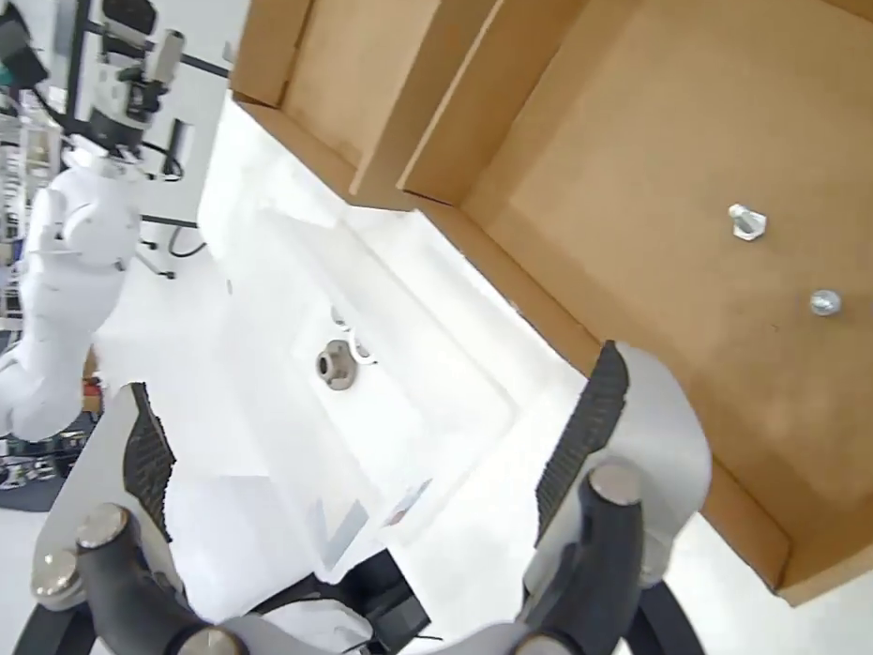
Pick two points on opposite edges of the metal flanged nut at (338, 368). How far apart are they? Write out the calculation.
True size ≈ 5.4 cm
Opposite edges: (327, 343), (347, 388)
Size in pixels = sqrt((347 - 327)^2 + (388 - 343)^2) = 49 px
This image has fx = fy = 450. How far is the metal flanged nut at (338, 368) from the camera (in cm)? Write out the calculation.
Depth = focal length * true size / size in pixels = 450 * 5.4 / 49 = 49.6 cm
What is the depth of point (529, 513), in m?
0.336
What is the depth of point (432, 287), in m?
0.401
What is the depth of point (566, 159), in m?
0.299
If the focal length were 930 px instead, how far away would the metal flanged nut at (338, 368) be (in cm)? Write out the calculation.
Depth = focal length * true size / size in pixels = 930 * 5.4 / 49 = 102.5 cm
